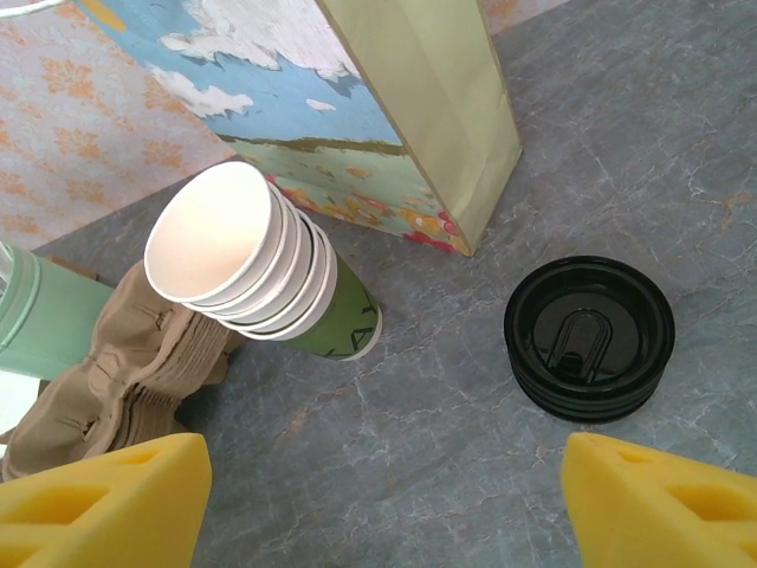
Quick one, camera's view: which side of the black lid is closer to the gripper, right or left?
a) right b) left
b
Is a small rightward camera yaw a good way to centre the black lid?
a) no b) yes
b
